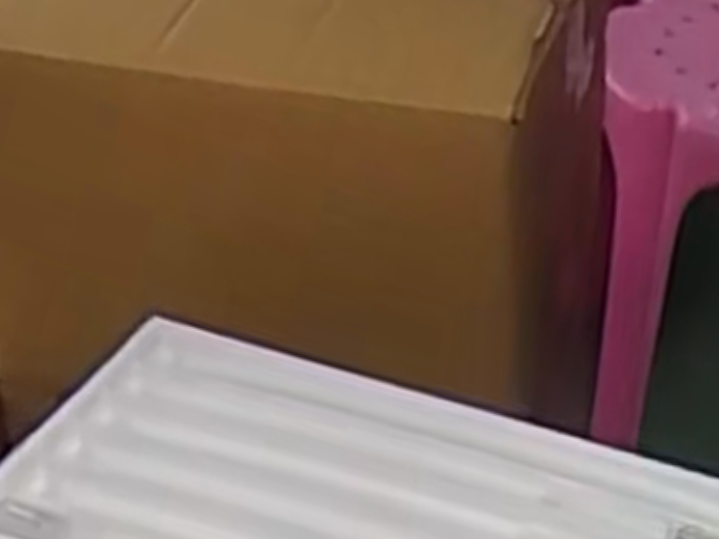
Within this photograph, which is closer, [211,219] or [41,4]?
[41,4]

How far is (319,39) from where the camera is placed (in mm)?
1061

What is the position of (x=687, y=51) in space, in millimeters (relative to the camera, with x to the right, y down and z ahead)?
(319, -213, 1475)

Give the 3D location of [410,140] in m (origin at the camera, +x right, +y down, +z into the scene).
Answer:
(0.034, -0.086, 1.025)

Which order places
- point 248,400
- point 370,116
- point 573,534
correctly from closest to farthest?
point 573,534
point 248,400
point 370,116

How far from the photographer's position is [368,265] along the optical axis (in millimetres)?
1185

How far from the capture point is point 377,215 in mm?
1125

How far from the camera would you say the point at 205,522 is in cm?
81.4

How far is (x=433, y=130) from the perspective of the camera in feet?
3.298

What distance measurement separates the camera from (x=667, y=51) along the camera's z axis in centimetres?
147.5

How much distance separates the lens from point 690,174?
1441mm

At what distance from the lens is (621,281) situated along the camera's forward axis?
1.628m

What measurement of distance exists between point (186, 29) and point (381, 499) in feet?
1.278

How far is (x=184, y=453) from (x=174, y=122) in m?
0.321

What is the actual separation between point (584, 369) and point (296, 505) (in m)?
0.971

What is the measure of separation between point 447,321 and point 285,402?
0.342m

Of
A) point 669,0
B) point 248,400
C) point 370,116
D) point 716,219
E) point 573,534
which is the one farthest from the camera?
point 716,219

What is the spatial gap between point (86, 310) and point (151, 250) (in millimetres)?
113

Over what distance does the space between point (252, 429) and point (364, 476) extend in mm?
75

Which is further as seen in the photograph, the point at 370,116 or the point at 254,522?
the point at 370,116

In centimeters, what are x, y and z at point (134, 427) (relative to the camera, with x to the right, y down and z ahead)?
(-12.5, 8.8, 89.1)

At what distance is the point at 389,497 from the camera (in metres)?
0.822

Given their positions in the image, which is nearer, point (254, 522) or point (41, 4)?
point (254, 522)
